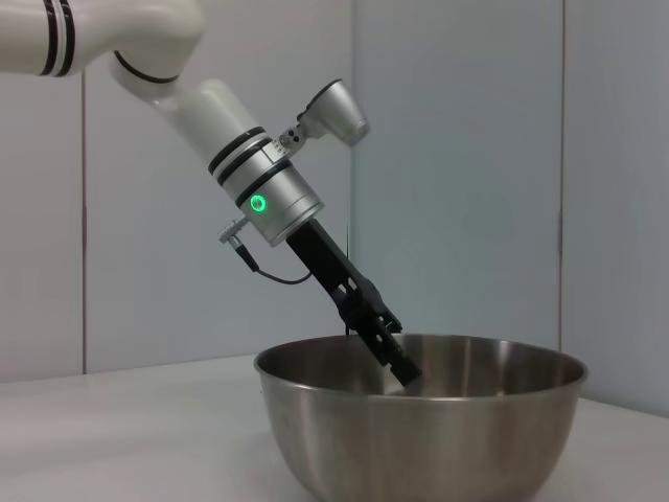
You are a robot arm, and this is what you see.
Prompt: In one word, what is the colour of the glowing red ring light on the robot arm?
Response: Green

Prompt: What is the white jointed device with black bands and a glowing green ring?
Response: A robot arm

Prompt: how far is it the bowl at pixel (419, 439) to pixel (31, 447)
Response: They're about 365 millimetres apart.

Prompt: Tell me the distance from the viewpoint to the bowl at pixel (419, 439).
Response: Close to 360 millimetres.

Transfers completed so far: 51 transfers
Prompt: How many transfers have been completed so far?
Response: 51 transfers

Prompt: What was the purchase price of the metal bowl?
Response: The price of the bowl cannot be determined from the photo.

